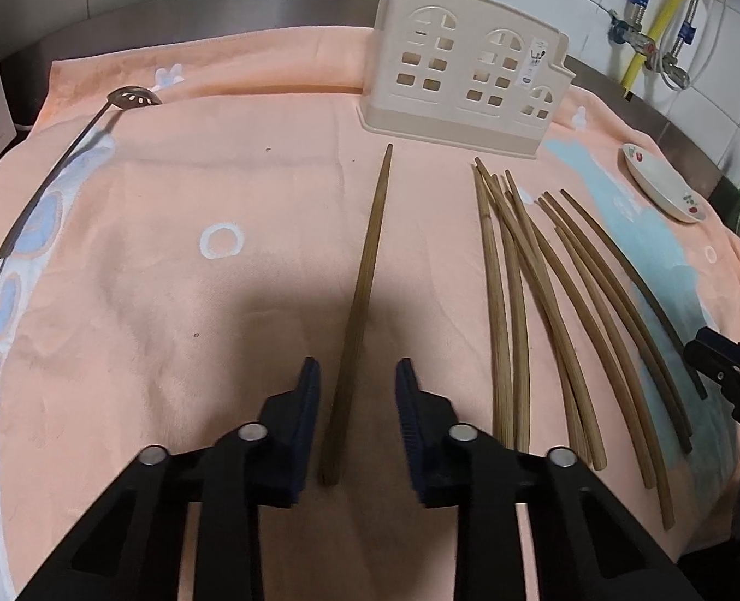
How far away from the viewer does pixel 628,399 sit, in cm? 15.1 centimeters
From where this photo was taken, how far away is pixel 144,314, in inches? 5.2 inches
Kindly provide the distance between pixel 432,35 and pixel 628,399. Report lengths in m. 0.282 meters
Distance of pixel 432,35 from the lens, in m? 0.192 meters
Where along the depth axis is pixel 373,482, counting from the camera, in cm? 11.5 centimeters
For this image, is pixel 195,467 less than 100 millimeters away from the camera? yep
